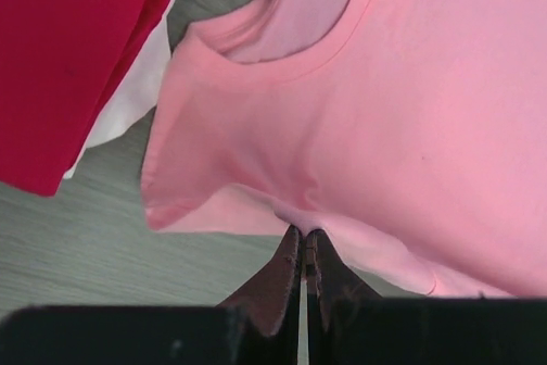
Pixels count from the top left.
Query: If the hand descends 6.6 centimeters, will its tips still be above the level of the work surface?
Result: yes
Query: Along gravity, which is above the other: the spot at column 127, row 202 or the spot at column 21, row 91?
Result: the spot at column 21, row 91
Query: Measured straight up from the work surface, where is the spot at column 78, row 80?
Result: about 7.4 centimeters
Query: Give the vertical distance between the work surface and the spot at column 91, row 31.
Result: about 7.2 centimeters
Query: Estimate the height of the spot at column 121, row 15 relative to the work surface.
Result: about 7.0 centimeters
